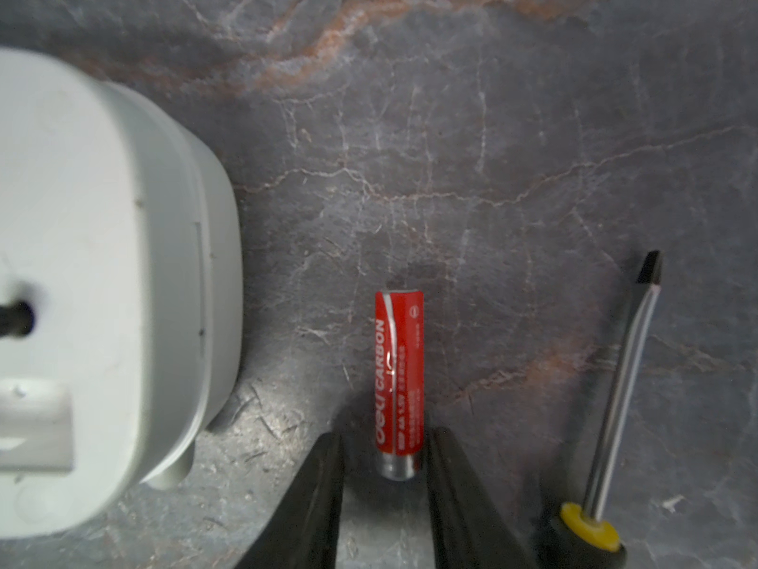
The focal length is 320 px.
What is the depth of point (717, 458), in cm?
9.8
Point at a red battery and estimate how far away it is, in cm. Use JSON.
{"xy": [396, 326], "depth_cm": 8.6}
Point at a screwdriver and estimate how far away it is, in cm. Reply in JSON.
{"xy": [586, 546], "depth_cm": 8.4}
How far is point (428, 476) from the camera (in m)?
0.097
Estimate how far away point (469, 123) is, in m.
0.094
